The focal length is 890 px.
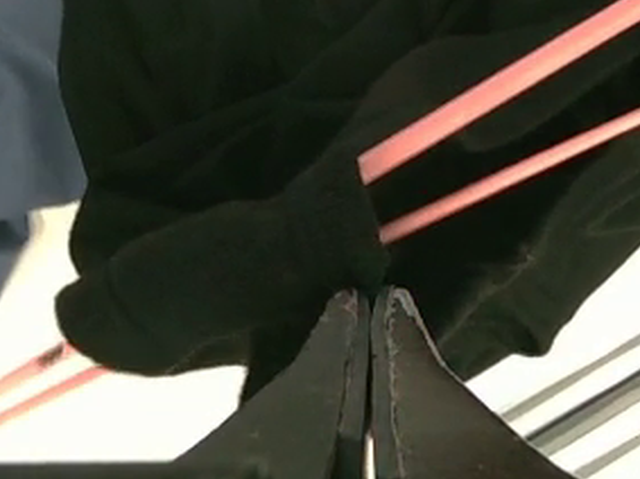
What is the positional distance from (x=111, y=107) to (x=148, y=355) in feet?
0.466

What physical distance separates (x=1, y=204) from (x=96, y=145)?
0.046 metres

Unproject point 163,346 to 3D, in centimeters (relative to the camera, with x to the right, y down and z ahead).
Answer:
(-3.2, 2.2, 18.3)

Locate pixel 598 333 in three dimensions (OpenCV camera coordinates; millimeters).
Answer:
(121, 41, 380)

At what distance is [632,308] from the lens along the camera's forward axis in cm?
38.2

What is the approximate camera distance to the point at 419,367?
0.349 feet

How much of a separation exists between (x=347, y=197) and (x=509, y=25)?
13.8 centimetres

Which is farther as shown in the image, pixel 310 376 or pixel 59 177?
pixel 59 177

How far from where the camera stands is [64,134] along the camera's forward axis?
12.61 inches

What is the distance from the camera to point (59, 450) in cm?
35.1

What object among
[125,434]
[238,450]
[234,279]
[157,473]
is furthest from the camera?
[125,434]

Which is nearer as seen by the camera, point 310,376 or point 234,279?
point 310,376

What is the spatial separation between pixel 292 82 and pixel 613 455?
0.720 feet

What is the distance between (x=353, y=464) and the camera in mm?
82

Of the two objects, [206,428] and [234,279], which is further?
[206,428]

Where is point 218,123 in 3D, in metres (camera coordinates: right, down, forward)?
(-0.034, -0.039, 0.298)

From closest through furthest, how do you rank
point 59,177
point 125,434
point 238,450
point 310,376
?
1. point 238,450
2. point 310,376
3. point 59,177
4. point 125,434

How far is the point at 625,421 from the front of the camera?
0.385 metres

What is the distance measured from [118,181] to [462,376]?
158mm

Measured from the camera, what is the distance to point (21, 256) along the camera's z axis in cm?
34.0

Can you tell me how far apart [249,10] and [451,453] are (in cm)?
25.0

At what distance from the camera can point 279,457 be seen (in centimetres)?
8.1

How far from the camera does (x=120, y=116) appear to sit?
0.305m
